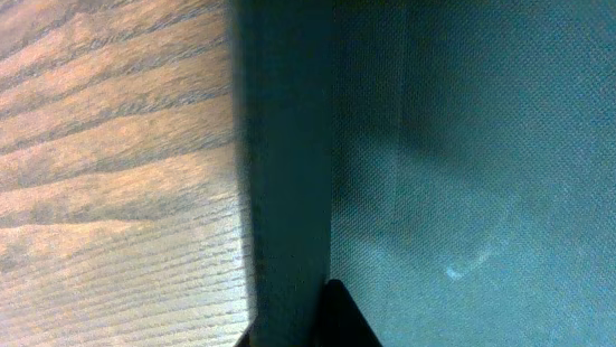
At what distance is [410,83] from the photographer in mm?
103

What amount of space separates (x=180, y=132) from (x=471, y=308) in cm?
11.2

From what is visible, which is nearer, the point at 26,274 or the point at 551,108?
the point at 551,108

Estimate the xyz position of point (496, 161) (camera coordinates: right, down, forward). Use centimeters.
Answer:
(5.6, -0.3, 10.7)

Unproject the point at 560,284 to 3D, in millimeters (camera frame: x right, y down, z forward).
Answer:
(80, 35, 115)

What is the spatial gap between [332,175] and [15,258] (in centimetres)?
13.5

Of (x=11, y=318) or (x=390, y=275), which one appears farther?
(x=11, y=318)

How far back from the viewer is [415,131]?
0.350ft

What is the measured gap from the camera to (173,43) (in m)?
0.109

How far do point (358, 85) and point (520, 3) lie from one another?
0.046 m

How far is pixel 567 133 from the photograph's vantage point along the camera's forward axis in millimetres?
102

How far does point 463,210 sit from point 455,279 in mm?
24

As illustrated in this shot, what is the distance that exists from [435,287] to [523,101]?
0.208 ft

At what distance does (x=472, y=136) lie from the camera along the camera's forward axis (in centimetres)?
10.5

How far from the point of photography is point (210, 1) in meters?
0.104

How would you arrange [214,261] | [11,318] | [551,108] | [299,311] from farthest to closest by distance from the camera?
[11,318] > [214,261] > [551,108] > [299,311]

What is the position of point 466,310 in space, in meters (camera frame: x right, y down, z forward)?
(0.053, 0.046, 0.121)

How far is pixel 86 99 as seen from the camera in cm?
11.9

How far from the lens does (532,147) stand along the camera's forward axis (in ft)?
0.342

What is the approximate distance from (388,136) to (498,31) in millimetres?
40

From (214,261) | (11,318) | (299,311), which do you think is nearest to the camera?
(299,311)

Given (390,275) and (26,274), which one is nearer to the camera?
(390,275)

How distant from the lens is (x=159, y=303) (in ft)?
0.459
